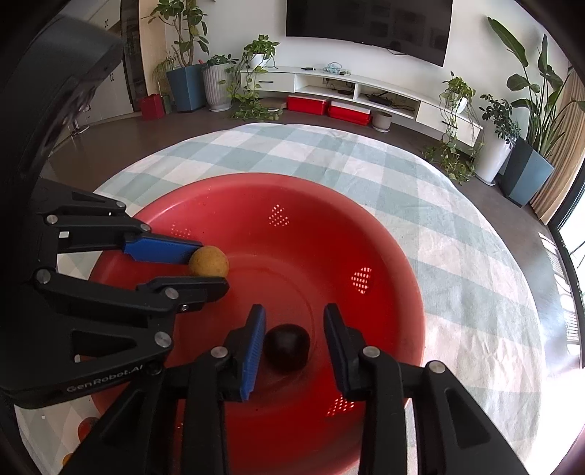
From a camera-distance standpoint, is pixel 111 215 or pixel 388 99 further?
pixel 388 99

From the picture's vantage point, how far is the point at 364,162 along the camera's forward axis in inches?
11.61

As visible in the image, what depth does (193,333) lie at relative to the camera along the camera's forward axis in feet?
0.466

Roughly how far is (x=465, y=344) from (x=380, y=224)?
5.22 inches

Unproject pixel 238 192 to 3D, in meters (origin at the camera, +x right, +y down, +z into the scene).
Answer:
(-0.041, -0.047, 0.163)

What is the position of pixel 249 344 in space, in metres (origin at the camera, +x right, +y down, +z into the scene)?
(-0.018, 0.037, 0.087)

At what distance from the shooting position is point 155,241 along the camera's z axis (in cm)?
11.6

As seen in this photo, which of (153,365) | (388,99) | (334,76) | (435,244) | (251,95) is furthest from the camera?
(251,95)

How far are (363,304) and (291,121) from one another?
1821 mm

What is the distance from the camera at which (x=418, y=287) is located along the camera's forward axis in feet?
0.354

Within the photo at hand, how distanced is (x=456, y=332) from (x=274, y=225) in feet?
0.596

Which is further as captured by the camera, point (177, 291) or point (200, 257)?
point (200, 257)

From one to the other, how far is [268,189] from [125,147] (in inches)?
89.66

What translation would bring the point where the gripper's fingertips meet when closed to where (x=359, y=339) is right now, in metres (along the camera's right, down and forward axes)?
(0.027, 0.000, -0.041)

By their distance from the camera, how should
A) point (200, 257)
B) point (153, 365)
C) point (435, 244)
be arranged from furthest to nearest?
point (435, 244), point (200, 257), point (153, 365)

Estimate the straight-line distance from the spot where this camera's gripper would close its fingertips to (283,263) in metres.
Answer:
0.056

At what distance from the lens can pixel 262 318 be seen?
0.110 metres

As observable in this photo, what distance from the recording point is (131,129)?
1.813 m

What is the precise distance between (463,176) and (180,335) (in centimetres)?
183.6

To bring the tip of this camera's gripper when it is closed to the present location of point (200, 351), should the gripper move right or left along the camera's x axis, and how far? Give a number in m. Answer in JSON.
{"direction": "left", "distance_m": 0.065}

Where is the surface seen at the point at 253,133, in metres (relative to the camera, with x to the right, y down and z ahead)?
(-0.068, -0.205, 0.340)

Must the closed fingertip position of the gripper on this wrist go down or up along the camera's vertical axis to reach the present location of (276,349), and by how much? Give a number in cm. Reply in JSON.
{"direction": "down", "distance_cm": 2.0}

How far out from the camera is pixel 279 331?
0.127 meters

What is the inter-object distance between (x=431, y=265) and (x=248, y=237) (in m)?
0.172

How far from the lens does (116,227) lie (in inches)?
3.82

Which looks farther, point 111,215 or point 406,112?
point 406,112

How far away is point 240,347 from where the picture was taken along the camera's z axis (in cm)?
8.4
